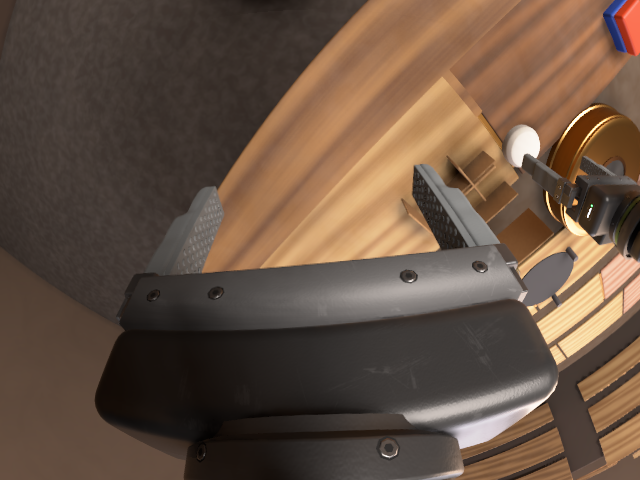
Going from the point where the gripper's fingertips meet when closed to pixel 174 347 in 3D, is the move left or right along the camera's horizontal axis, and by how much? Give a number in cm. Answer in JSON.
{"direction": "left", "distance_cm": 3.1}

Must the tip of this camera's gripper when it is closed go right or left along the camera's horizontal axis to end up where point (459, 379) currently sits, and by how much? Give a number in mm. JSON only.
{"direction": "right", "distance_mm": 30}

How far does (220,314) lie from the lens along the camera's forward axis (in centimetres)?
6.8

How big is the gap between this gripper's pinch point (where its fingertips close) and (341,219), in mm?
300

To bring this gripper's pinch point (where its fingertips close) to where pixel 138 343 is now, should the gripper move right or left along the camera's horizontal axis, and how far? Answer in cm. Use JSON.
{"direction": "left", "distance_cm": 4.3}

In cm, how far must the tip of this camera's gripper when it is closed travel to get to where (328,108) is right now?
23.6

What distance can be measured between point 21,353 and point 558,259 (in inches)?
111.48

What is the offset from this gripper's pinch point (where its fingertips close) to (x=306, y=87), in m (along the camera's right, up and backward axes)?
(-0.014, 0.162, -0.172)

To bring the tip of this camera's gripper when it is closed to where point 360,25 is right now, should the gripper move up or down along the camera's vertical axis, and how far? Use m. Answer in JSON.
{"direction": "up", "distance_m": 0.228}

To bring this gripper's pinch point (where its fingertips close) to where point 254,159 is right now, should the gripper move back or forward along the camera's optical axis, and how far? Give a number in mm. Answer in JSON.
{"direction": "forward", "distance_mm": 231}

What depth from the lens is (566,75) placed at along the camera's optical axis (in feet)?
0.961

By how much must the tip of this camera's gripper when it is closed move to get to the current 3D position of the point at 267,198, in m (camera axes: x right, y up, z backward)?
(-0.076, 0.033, -0.271)

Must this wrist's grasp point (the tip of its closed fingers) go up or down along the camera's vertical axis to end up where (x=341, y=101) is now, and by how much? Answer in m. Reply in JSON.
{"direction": "up", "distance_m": 0.148}

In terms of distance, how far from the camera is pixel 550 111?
334mm

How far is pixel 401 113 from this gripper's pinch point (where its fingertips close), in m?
0.263

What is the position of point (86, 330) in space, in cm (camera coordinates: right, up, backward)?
(-180.4, -69.9, -168.9)

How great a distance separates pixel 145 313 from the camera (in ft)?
0.228

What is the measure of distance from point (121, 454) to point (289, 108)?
2.292 meters

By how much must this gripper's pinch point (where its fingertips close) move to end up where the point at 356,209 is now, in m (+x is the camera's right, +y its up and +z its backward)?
(0.059, 0.018, -0.287)

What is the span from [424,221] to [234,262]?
33.2 cm
